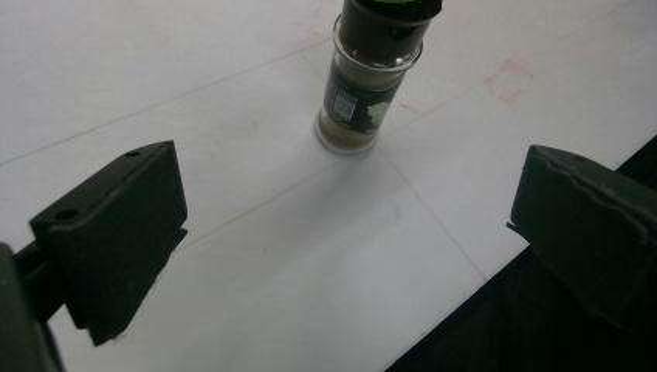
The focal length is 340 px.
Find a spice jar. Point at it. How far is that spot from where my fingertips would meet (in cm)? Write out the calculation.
Where the fingertips would meet: at (343, 171), depth ≈ 10.8 cm
Spice jar: at (374, 73), depth ≈ 15.2 cm
Ahead = object depth - fingertip depth = 15.2 - 10.8 = 4.4 cm
Right of the fingertips ≈ 1.6 cm
Down from the fingertips ≈ -4.6 cm
Total distance = √(ahead² + right² + down²) = √(4.4² + 1.6² + (-4.6)²) = 6.6 cm
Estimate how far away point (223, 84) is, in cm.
22.5
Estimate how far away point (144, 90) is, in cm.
21.3
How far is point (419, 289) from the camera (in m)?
0.183
